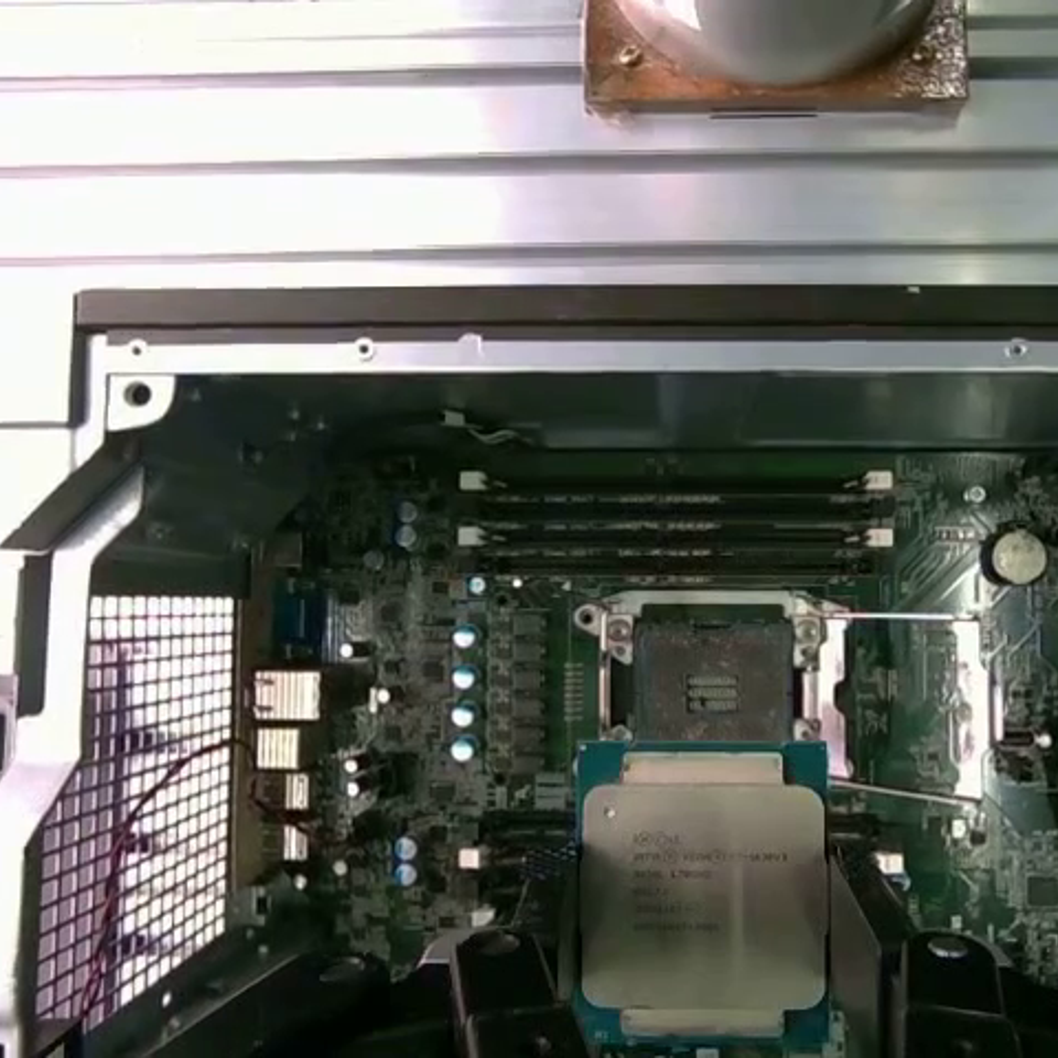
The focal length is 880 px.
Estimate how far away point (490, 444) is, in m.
0.32
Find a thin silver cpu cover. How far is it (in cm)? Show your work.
Pixel: (702, 876)
Edges: (703, 785), (703, 1008)
Apparent size = 1008 − 785 = 223 px
Physical size ≈ 3.8 cm
Distance from the camera = focal length × physical size / apparent size = 880 × 3.8 / 223 = 15.0 cm
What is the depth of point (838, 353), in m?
0.18
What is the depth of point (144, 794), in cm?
24.3
